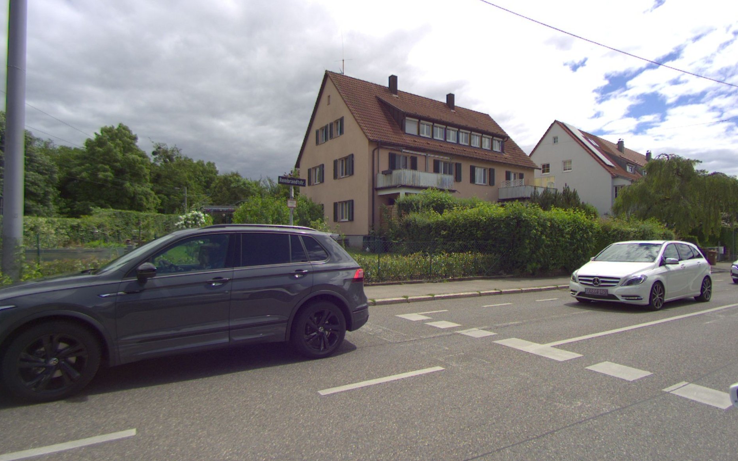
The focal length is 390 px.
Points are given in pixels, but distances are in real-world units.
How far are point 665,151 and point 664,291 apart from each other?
22.5m

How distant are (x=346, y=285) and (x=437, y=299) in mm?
5102

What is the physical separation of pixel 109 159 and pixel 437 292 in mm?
68468

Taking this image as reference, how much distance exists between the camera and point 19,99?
783 centimetres

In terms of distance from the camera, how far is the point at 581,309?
826 cm

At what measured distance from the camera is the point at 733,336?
586 cm

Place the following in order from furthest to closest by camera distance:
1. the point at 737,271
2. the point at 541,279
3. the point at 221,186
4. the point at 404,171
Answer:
the point at 221,186, the point at 404,171, the point at 737,271, the point at 541,279

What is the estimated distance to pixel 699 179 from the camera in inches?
951

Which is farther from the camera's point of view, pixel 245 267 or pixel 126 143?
pixel 126 143

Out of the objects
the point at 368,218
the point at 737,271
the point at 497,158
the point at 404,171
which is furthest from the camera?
the point at 497,158

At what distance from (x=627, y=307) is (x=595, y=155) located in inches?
1415

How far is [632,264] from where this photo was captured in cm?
880

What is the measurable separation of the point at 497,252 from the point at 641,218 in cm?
1506

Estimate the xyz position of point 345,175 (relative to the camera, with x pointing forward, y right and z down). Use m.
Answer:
(25.75, -1.51, -3.51)

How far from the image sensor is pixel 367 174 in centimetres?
2386

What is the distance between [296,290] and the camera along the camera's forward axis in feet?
15.3

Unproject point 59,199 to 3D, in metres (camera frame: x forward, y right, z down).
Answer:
(57.03, -45.07, -4.32)

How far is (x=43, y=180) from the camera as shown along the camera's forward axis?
167 feet

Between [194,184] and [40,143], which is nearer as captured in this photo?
[40,143]

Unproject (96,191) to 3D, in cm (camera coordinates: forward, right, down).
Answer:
(6122, -4259, -590)

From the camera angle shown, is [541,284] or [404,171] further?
[404,171]

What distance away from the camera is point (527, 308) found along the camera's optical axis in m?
8.32

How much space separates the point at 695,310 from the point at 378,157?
18.4 meters
